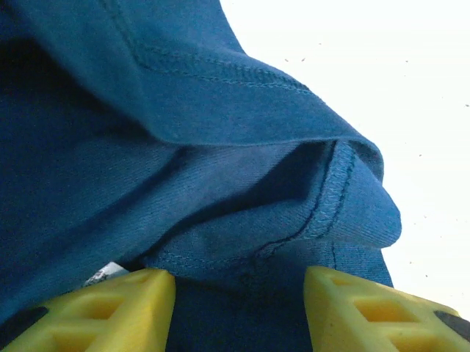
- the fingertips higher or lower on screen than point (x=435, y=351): Higher.
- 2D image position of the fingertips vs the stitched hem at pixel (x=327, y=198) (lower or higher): Lower.
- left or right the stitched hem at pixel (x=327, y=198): Right.
